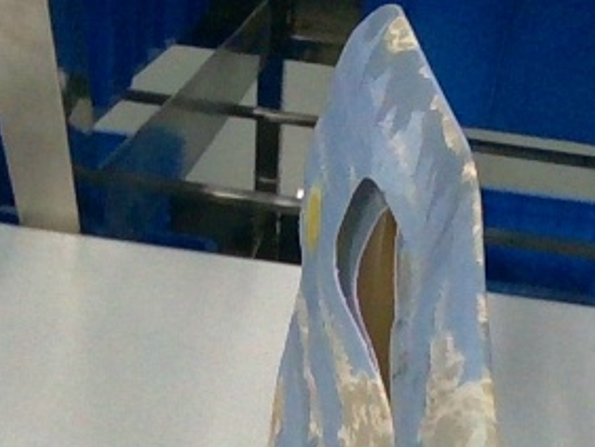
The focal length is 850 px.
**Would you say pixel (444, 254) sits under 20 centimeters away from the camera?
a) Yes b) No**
a

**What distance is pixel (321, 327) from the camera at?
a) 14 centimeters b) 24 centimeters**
a

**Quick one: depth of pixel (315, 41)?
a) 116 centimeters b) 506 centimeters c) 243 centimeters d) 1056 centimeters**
a

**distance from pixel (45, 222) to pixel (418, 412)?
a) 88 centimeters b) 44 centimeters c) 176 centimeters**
b

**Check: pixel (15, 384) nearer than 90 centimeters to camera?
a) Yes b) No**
a

